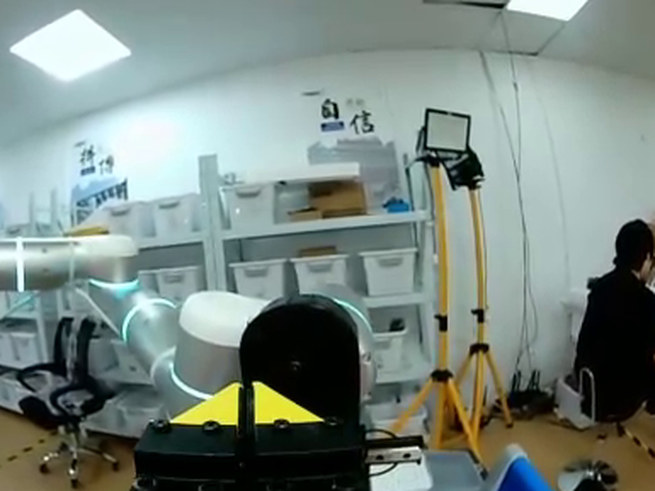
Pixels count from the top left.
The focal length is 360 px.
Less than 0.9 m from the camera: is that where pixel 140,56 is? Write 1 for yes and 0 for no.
0
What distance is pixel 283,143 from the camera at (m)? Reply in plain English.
The camera sees pixel 283,143 at a depth of 2.37 m.
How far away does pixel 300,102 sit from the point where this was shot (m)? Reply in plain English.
From the viewpoint of this photo, pixel 300,102 is 2.38 m away.
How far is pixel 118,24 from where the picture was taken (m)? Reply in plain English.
Pixel 118,24 appears at a camera distance of 1.54 m.
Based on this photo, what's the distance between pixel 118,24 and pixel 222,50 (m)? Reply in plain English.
Straight-line distance, pixel 118,24 to pixel 222,50: 0.76 m.
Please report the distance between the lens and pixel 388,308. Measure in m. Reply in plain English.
The range from the camera to pixel 388,308 is 2.25 m.
